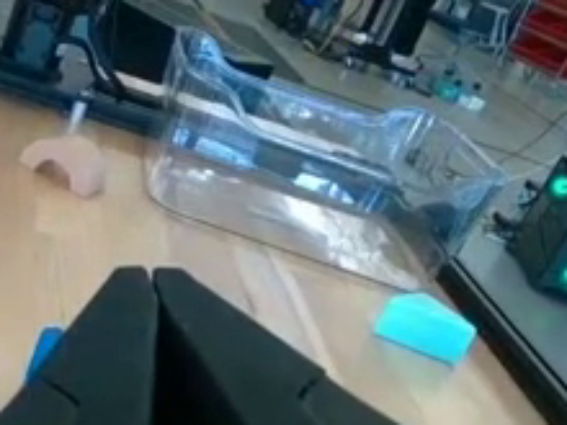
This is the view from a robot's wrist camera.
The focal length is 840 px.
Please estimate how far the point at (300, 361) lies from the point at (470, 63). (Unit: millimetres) Approx. 4882 millimetres.
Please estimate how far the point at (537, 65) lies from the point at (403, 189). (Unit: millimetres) Approx. 4417 millimetres.
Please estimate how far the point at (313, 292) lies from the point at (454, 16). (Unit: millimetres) Approx. 4396 millimetres.
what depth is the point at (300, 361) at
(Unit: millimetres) Approx. 82 millimetres.
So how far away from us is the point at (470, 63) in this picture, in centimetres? Approx. 479.6 centimetres.
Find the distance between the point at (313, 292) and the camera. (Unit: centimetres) Approx. 60.7 centimetres.
